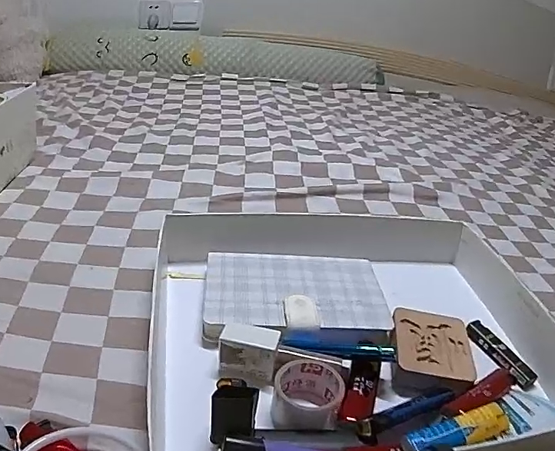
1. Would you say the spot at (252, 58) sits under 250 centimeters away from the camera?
yes
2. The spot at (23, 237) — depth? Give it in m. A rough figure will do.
0.44 meters
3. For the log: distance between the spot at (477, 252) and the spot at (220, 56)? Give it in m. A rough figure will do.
0.93 meters
